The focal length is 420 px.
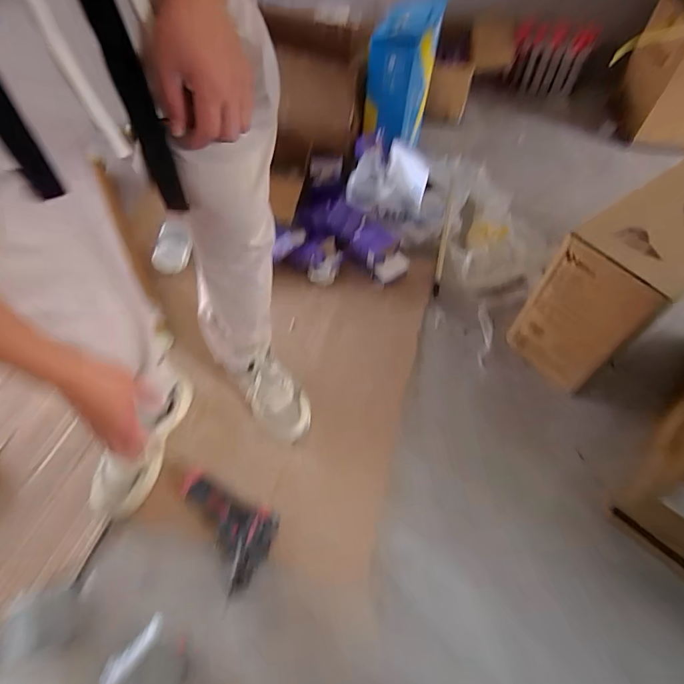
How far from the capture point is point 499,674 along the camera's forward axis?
0.681 m

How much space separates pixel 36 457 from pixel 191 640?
19.12 inches

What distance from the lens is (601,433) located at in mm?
931

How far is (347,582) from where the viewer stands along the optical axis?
0.753 m

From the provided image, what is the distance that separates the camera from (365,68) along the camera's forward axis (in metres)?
1.155

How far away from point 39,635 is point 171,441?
36.3 centimetres

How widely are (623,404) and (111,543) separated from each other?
3.747 ft

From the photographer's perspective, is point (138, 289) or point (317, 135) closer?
point (138, 289)

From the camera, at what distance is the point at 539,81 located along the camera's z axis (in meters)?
1.699

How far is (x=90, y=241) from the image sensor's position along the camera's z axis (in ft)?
2.028

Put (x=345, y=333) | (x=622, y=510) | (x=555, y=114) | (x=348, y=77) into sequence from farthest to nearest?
(x=555, y=114) → (x=348, y=77) → (x=345, y=333) → (x=622, y=510)

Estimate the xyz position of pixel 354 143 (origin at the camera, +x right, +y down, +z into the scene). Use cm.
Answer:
(3.8, -61.2, 129.1)

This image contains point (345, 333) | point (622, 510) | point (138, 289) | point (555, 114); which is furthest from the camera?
point (555, 114)

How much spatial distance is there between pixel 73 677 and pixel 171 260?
0.901 meters

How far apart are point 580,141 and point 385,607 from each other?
5.751 ft

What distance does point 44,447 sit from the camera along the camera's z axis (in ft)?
2.857

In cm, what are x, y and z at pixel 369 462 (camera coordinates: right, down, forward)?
(5.5, 24.7, 85.8)

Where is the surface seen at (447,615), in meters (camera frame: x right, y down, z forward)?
(0.183, 0.472, 0.724)

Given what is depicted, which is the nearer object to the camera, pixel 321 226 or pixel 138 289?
pixel 138 289

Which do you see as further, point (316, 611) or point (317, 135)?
point (317, 135)

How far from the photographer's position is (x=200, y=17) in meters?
0.418

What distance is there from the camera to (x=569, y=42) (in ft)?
5.294

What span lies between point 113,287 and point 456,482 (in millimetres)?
718
